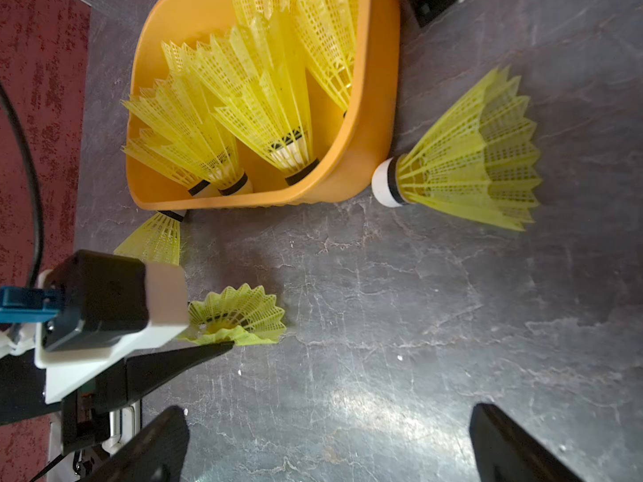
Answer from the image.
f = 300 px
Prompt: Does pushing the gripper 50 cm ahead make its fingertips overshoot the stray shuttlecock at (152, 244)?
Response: Yes

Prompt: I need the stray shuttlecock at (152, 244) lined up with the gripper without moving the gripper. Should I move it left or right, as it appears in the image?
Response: right

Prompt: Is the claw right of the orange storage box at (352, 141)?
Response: No

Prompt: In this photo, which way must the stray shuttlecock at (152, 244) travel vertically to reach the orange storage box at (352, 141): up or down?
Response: up

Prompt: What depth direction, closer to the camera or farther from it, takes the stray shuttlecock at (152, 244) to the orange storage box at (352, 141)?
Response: closer

